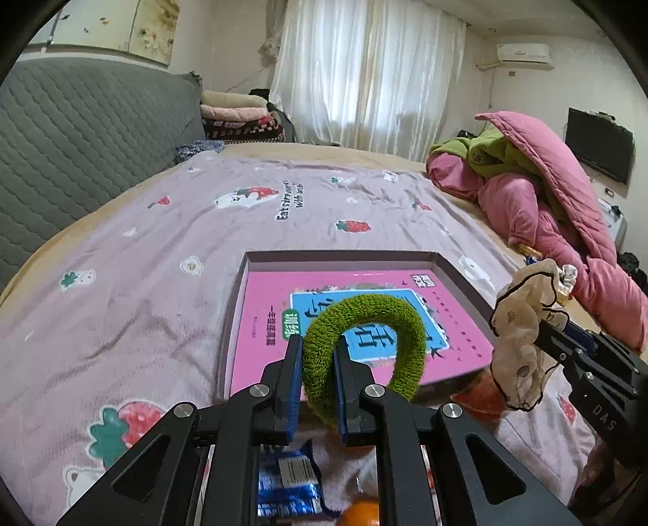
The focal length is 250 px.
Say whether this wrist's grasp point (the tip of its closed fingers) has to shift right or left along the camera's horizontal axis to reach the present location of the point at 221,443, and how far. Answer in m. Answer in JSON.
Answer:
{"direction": "left", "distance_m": 0.025}

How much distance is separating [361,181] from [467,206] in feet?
1.350

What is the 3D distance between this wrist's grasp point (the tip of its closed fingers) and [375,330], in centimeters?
15.0

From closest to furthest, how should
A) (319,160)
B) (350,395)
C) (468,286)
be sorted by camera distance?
(350,395)
(468,286)
(319,160)

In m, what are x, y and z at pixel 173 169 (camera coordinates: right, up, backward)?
(-0.578, 0.427, -0.796)

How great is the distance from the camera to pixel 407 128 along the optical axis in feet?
8.022

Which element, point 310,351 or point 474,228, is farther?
point 474,228

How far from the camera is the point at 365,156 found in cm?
132.4

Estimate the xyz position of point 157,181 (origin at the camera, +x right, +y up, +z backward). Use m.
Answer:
(-0.533, 0.314, -0.648)

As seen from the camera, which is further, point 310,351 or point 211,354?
point 211,354

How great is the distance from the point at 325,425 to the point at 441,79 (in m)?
3.425

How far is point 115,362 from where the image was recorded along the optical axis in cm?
18.6

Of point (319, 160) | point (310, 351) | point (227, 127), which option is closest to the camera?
point (310, 351)

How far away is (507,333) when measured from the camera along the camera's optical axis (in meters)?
0.117

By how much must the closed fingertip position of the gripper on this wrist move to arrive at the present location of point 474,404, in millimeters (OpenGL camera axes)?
(127, -69, -27)

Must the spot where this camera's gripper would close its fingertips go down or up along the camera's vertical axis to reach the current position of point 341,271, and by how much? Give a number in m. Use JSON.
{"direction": "up", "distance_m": 0.043}

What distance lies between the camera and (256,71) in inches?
74.81

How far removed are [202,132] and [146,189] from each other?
1.162 metres

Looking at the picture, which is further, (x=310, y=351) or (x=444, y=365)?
(x=444, y=365)

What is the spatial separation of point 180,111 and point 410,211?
137.2 centimetres

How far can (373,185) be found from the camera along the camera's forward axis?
73.1 centimetres

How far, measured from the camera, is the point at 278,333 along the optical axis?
255 millimetres

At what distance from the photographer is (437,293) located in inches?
13.03

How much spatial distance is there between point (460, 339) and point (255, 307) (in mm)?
245

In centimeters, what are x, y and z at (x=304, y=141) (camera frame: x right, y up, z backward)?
(-16.7, 147.2, -241.1)

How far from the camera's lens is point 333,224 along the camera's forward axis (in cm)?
49.5
